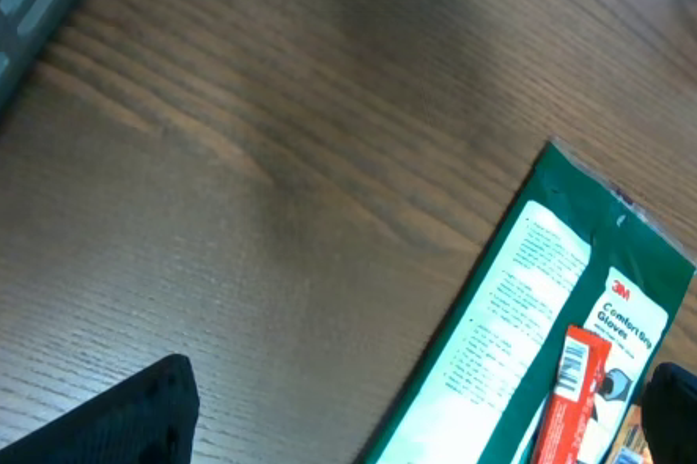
Q1. gap between jaw tips and the green packet seen at column 579, row 266 (centimeters)? Reply in plain English.
A1. approx 23.6 cm

Q2. Looking at the gripper, is the orange-edged packet seen at column 586, row 348 off to its left or its right? Reply in plain English.
A2. Right for the orange-edged packet seen at column 586, row 348.

Q3. How much farther forward along the gripper's axis is the orange-edged packet seen at column 586, row 348 than the fingertips (centimeters)? Reply in plain English.
A3. Estimated 16.5 cm.

